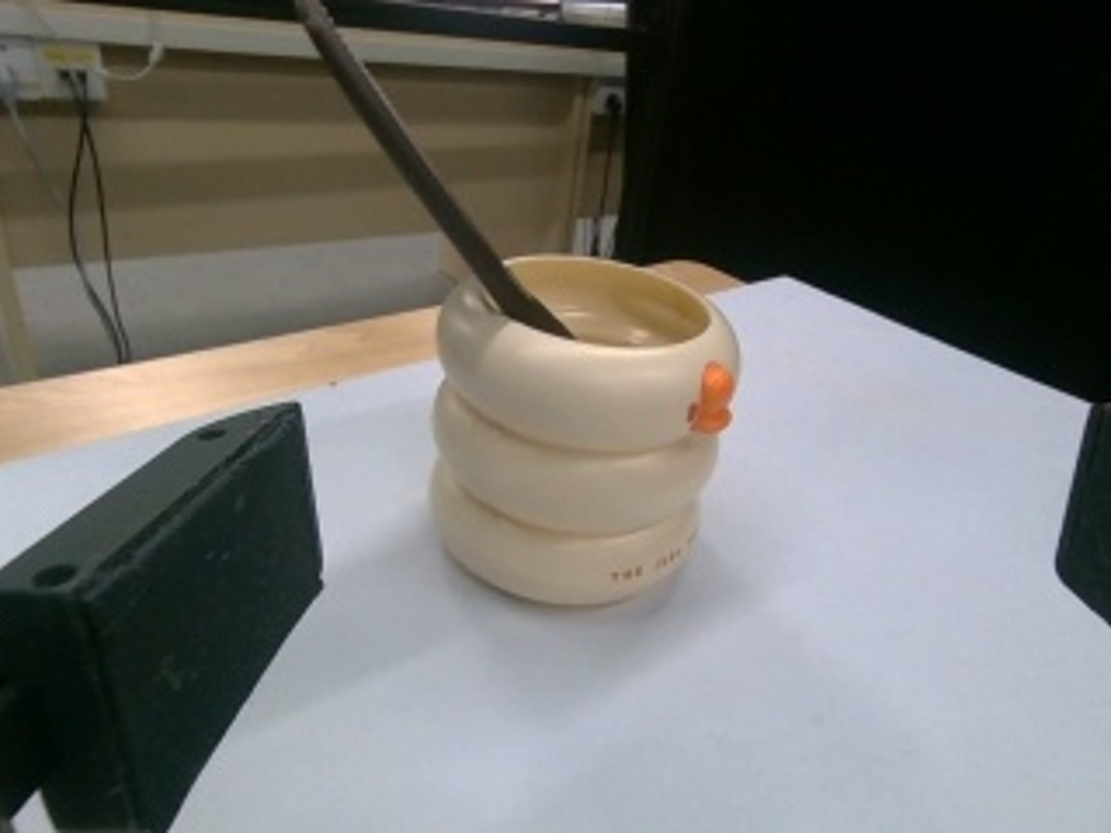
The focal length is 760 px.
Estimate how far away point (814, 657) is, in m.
0.265
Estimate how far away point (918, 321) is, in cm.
126.6
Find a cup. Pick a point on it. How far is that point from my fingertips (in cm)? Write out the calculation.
Where the fingertips would meet: at (671, 466), depth ≈ 11.4 cm
Cup: at (578, 425), depth ≈ 22.6 cm
Forward = object depth - fingertip depth = 22.6 - 11.4 = 11.2 cm
Right of the fingertips ≈ -1.8 cm
Down from the fingertips ≈ -0.5 cm
Straight-line distance = sqrt(forward^2 + right^2 + down^2) = sqrt(11.2^2 + (-1.8)^2 + (-0.5)^2) = 11.4 cm
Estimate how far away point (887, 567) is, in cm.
31.5
